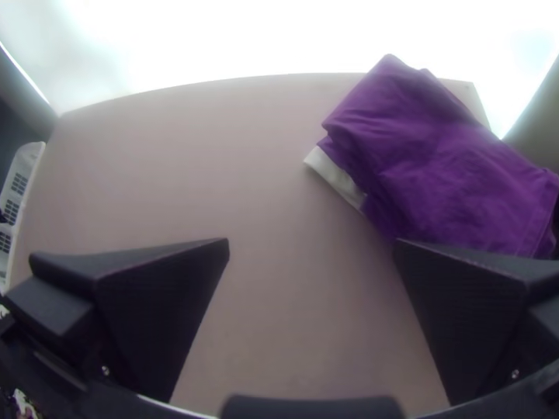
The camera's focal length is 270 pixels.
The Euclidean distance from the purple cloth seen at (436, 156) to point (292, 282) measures 0.23 metres.
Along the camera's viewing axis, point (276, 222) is 0.37 metres out.
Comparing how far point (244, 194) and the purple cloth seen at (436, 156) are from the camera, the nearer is the purple cloth seen at (436, 156).
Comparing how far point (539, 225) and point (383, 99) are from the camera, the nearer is point (539, 225).
